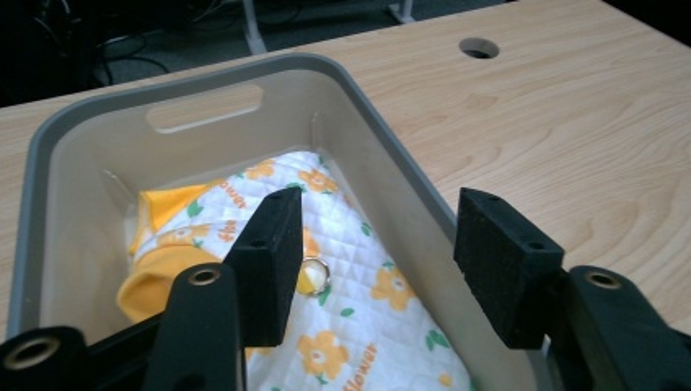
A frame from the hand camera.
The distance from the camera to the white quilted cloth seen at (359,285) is 21.4 centimeters.
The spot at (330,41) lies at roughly 43.3 centimeters from the camera.
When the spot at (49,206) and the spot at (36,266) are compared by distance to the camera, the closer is the spot at (36,266).
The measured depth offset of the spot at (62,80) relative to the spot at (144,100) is 92.6 centimeters.
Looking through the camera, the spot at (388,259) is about 22.4 centimeters away.
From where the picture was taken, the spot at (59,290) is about 16.6 centimeters away.
